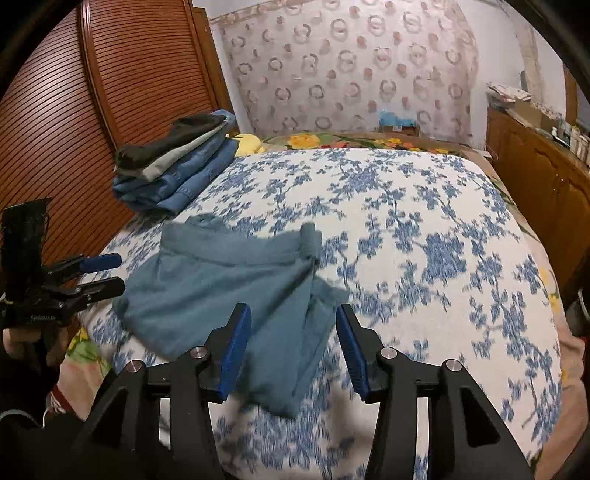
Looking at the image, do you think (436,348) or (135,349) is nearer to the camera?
(436,348)

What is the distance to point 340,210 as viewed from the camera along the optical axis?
0.279m

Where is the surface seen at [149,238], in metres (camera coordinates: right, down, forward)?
(-0.246, -0.032, 0.349)

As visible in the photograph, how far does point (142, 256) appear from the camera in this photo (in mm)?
314

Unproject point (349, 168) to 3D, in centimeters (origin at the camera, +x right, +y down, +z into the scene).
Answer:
(9.6, -14.5, 35.6)

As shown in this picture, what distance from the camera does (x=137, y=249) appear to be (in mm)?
334

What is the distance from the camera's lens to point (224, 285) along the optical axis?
19.8 centimetres

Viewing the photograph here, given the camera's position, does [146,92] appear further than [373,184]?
Yes

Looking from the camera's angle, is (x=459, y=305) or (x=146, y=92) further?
(x=146, y=92)

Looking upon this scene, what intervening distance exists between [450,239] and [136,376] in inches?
10.86

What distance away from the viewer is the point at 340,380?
0.145 metres

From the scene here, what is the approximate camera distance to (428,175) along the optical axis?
30.5 centimetres

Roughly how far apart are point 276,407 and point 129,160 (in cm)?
41.8

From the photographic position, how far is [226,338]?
88 mm

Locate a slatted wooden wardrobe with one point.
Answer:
(74,129)

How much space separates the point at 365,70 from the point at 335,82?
0.285m

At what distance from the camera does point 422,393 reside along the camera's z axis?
6.2 cm

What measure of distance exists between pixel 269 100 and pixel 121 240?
6.806 ft
